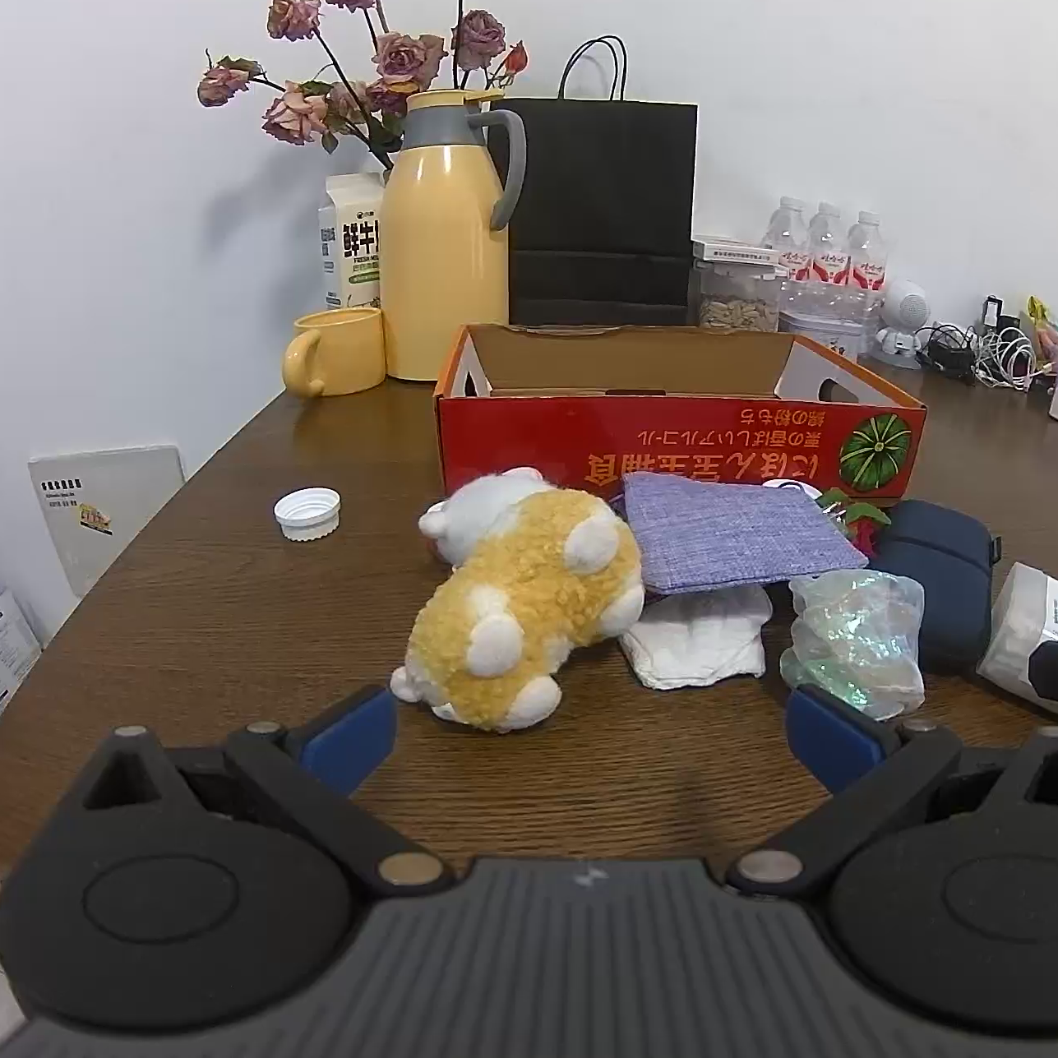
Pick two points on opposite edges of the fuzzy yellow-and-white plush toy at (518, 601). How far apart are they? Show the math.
Physical size: about 7.5 cm
Edge pixels: (437, 587), (635, 622)
Apparent size = sqrt((635 - 437)^2 + (622 - 587)^2) = 201 px
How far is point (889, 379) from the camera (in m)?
0.743
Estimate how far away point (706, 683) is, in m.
0.243
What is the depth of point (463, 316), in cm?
57.6
